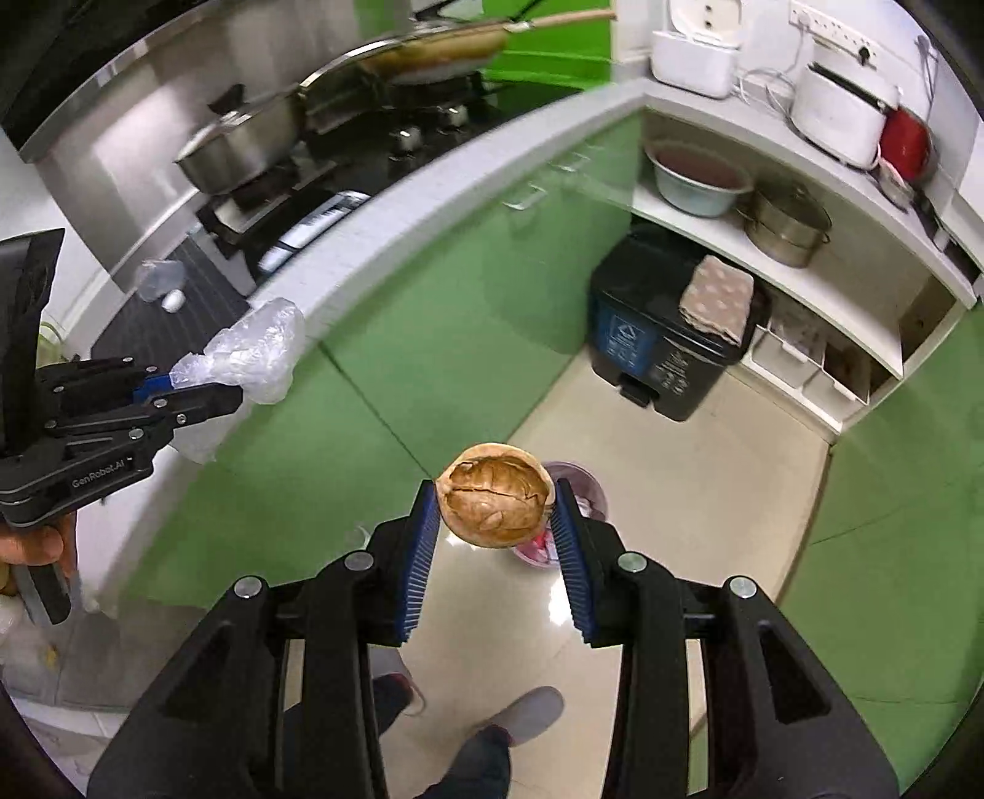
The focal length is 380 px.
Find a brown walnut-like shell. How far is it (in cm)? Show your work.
Location: (497, 492)
Edges: (487, 443), (505, 546)
Size in pixels = √((505 − 487)² + (546 − 443)²) = 105 px
Actual size ≈ 3.4 cm
Distance = focal length × actual size ÷ size in pixels = 380 × 3.4 ÷ 105 = 12.3 cm
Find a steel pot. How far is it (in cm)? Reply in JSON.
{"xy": [251, 137], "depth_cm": 32.8}
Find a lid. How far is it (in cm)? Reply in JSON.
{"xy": [773, 192], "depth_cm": 69.6}
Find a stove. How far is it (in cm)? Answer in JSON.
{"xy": [343, 162], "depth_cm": 47.3}
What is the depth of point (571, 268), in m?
0.764
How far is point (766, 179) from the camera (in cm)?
73.3
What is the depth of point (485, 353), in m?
0.666
